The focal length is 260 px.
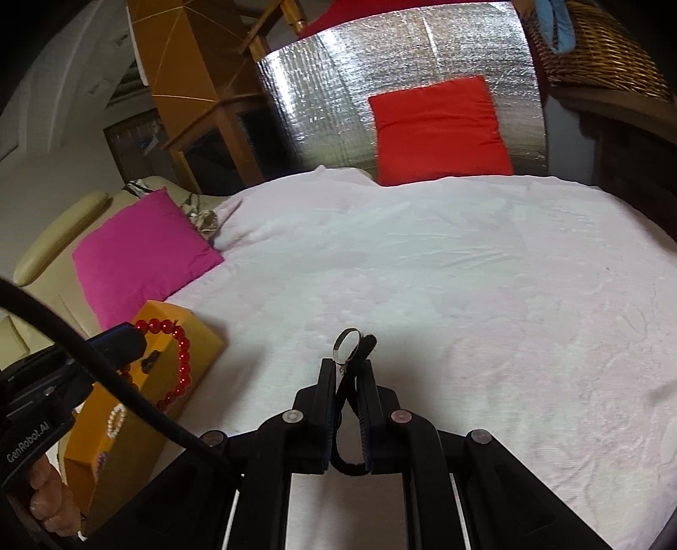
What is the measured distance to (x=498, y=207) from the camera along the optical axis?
360 millimetres

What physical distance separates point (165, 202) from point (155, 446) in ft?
2.19

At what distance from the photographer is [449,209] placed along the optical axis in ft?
1.31

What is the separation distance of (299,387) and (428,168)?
2.133 ft

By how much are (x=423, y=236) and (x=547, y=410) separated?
27.9cm

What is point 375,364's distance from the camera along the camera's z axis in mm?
221

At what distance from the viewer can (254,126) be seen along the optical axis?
0.82 meters

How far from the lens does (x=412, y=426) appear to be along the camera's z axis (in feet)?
0.24

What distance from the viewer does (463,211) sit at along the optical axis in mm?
379

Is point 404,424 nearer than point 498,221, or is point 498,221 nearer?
point 404,424

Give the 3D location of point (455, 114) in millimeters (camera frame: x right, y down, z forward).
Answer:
(335, -542, 570)

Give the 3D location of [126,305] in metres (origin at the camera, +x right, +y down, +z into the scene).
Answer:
(-0.504, 0.016, 0.452)

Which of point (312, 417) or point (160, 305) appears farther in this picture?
point (160, 305)

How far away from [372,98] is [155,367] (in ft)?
3.13

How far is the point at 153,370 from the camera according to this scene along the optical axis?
8.47 inches

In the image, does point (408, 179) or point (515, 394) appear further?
point (408, 179)

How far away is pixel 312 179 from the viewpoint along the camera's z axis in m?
0.61
